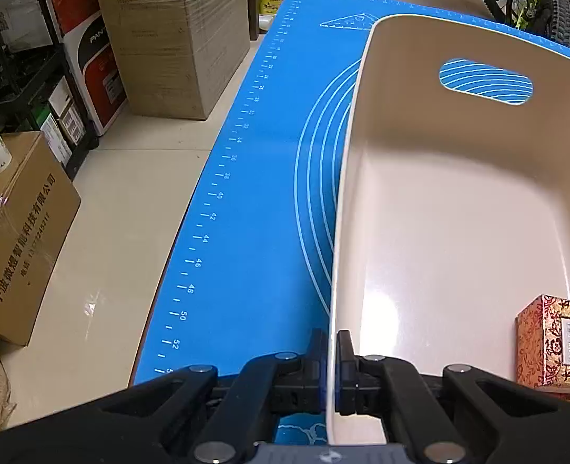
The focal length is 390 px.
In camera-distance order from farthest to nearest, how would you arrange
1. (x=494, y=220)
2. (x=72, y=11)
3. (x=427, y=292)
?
(x=72, y=11), (x=494, y=220), (x=427, y=292)

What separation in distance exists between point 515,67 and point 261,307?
0.259 metres

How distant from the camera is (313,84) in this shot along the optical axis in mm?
375

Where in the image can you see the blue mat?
(246, 227)

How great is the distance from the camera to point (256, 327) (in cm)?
24.1

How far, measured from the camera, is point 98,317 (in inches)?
28.24

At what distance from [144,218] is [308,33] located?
574 mm

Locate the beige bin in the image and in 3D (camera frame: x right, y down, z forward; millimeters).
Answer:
(462, 217), at (136, -12, 281)

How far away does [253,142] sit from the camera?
1.083 ft

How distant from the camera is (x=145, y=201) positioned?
0.872 metres

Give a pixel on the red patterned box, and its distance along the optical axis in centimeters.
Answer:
(562, 348), 18.0 centimeters

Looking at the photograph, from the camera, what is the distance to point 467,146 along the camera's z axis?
306 millimetres

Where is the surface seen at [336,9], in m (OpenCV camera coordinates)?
(0.062, -0.302, 0.471)

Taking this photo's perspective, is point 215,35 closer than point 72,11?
No

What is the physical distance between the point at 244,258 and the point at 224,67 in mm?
909

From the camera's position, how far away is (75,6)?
2.329 feet

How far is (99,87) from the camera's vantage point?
3.006 ft

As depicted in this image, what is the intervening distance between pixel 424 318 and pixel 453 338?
0.024 metres

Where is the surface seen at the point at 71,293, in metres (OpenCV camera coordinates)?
(-0.459, 0.125, 0.746)

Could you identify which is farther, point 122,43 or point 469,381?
point 122,43
